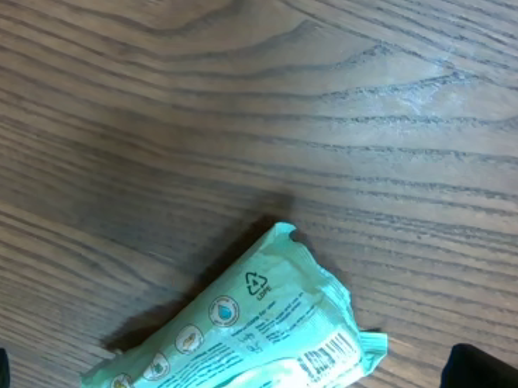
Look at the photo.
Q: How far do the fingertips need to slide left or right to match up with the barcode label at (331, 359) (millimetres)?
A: 49 millimetres right
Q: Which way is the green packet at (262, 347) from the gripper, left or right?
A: right
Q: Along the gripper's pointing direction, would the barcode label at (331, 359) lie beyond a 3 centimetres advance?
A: yep
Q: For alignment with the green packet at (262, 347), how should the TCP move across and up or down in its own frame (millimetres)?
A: 19 millimetres right / 68 millimetres down
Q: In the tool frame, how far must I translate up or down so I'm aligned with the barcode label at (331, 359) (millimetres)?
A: 75 millimetres down
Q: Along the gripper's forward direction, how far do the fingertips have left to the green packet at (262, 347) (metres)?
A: approximately 0.076 metres
